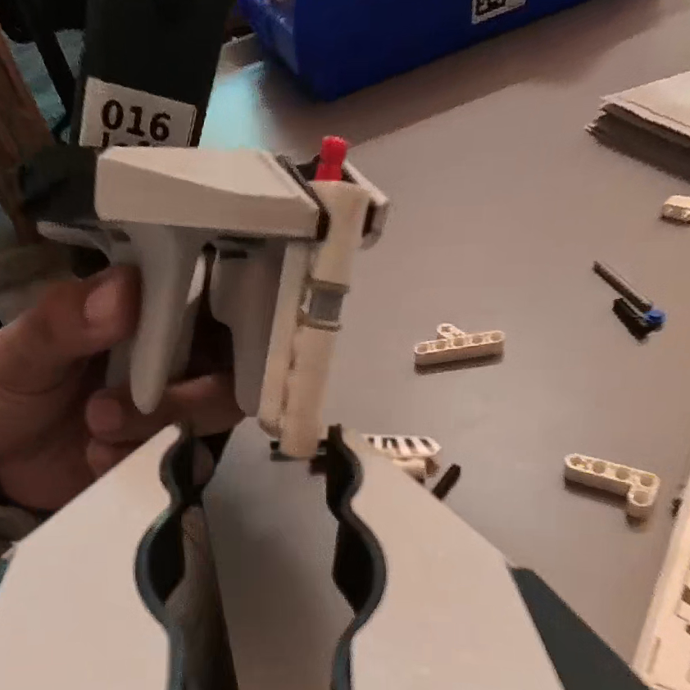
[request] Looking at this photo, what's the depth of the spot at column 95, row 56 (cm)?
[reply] 23.7
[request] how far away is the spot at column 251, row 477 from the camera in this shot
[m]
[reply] 0.282
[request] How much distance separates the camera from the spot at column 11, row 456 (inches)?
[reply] 8.4
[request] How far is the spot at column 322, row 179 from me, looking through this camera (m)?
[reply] 0.125
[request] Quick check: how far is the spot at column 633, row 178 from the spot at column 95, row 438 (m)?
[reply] 0.321
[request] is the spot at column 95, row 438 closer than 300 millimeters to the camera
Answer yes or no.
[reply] Yes.
